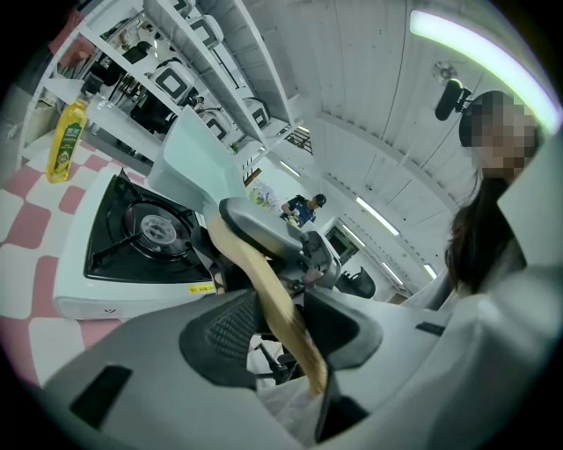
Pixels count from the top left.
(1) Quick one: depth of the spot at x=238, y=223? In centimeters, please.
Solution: 9.3
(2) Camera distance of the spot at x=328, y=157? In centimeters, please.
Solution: 319.9
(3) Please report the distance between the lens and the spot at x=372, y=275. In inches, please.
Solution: 178.9
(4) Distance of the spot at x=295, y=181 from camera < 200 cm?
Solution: nope
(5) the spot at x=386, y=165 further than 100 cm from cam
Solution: yep
